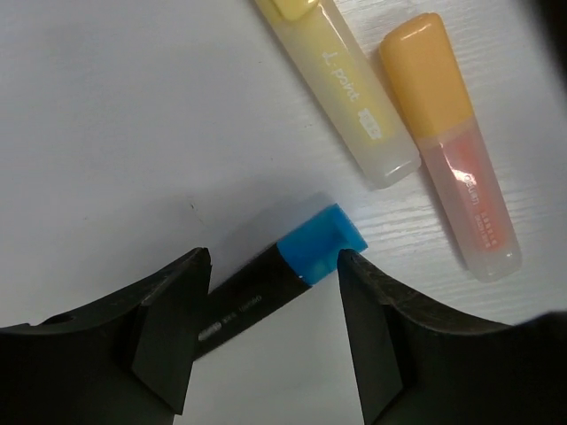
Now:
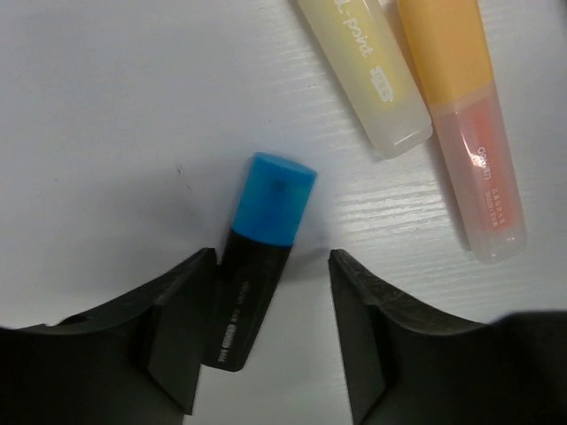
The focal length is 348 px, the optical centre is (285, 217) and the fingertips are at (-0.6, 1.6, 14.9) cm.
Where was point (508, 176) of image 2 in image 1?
[496, 201]
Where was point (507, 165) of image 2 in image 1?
[494, 191]
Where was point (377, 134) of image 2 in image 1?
[369, 166]
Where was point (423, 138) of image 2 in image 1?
[413, 168]
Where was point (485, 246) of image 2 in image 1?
[481, 266]
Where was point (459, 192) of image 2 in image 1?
[451, 216]
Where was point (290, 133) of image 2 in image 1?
[290, 168]
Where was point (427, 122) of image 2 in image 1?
[415, 154]
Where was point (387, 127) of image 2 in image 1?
[378, 160]
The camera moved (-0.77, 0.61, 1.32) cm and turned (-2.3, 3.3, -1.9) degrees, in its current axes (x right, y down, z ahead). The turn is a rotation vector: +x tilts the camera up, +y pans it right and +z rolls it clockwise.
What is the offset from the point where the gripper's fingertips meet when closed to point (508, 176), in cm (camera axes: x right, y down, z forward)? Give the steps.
In image 1: (496, 201)
Lens distortion: small
Corrected for the turn = (496, 201) rotated by (2.3, -3.3, 1.9) degrees = (471, 194)
Shift in x = 471 - 508 = -37 px
Pixels from centre = 471 - 285 = 186 px
Depth = (focal length * move right - pixels from centre * move ahead) / shift = (348 * (-0.77) - 186 * 1.32) / (-37) = (-267.96 - 245.52) / (-37) = -513.48 / (-37) = 13.9 cm
Right of the camera = (x - centre x) * depth / focal length = (508 - 285) * 13.9 / 348 = 8.9 cm
Down from the camera = (y - centre y) * depth / focal length = (176 - 217) * 13.9 / 348 = -1.6 cm
Offset = (right, down, depth) - fingertips = (8.9, -1.6, 13.9) - (-0.6, 1.6, 14.9) = (9.5, -3.2, -1.0) cm
Is that point where the fingertips would close? no
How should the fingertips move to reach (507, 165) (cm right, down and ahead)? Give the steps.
In image 1: (494, 191)
Lens distortion: small
Corrected for the turn = (494, 191) rotated by (2.3, -3.3, 1.9) degrees = (469, 184)
Shift in x = 469 - 507 = -38 px
Pixels from centre = 469 - 285 = 184 px
Depth = (focal length * move right - pixels from centre * move ahead) / shift = (348 * (-0.77) - 184 * 1.32) / (-38) = (-267.96 - 242.88) / (-38) = -510.84 / (-38) = 13.4 cm
Right of the camera = (x - centre x) * depth / focal length = (507 - 285) * 13.4 / 348 = 8.5 cm
Down from the camera = (y - centre y) * depth / focal length = (165 - 217) * 13.4 / 348 = -2.0 cm
Offset = (right, down, depth) - fingertips = (8.5, -2.0, 13.4) - (-0.6, 1.6, 14.9) = (9.1, -3.6, -1.5) cm
Is that point where the fingertips would close? no
